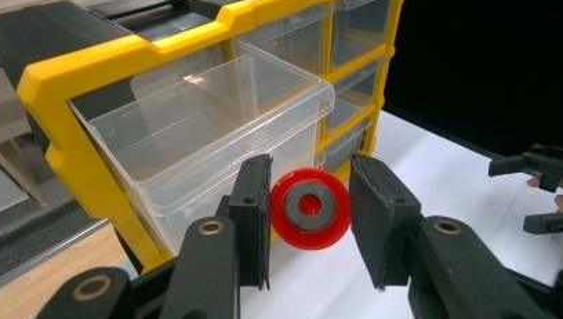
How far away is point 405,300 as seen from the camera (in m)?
0.365

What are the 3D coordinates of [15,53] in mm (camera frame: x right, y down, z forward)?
(-153, -61, 170)

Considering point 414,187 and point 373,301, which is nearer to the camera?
point 373,301

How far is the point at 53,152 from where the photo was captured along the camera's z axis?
0.579 ft

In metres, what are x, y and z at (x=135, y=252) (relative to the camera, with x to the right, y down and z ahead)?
(-0.123, 0.078, 0.249)

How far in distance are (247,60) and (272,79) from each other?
2.4cm

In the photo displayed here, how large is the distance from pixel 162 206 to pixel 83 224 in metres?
1.377

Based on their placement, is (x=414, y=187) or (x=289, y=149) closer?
(x=289, y=149)

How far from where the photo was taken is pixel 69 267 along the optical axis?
0.432m

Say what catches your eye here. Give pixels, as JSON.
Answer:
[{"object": "red disc", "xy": [311, 209]}]

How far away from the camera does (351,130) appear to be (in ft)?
1.464

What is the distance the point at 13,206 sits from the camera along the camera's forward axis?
1.241 m

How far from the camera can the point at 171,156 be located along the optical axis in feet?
0.667

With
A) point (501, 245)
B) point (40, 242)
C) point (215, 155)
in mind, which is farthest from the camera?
point (40, 242)

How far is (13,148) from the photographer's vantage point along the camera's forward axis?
4.467 feet

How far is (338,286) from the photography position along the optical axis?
38.0 centimetres

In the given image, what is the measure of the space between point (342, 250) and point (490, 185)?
283 mm

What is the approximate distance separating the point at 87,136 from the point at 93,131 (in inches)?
1.55
